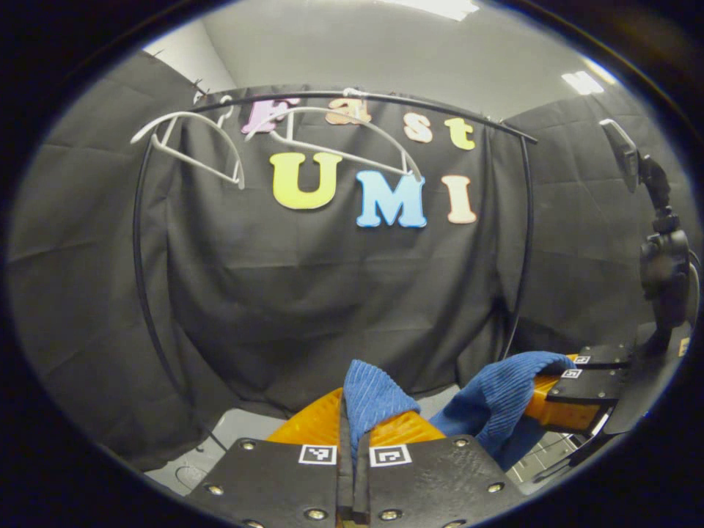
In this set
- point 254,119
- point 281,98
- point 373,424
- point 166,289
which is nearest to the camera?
point 373,424

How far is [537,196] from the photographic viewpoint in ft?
2.991

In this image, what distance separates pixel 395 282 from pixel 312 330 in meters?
0.479

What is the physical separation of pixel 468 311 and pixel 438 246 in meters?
0.482

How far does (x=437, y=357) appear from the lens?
1.212 meters

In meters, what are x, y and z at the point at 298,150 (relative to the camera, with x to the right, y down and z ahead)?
(-0.266, -0.644, 1.029)

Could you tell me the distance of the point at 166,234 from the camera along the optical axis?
87.3 centimetres

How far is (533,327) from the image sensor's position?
0.911 meters

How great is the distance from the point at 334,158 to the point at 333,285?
2.346 ft

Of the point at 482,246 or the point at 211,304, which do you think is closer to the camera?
the point at 211,304

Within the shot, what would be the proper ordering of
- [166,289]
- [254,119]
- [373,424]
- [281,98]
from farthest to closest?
[254,119]
[166,289]
[281,98]
[373,424]

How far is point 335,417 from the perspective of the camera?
0.318ft

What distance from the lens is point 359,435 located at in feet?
0.254

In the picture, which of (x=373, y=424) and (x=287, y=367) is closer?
(x=373, y=424)

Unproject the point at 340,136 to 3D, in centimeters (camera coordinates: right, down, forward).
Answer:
(-6.2, -77.4, 108.7)

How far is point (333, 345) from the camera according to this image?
1.069 meters

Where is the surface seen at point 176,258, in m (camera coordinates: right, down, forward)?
(-0.838, -0.034, 0.892)

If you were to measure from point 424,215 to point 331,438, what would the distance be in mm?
1195

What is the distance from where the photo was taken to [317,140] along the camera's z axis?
106.2 cm

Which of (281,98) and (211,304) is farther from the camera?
(211,304)

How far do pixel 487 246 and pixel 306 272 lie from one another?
1.005 metres

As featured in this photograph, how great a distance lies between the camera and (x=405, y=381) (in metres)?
1.174

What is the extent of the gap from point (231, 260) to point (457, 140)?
1.407 m
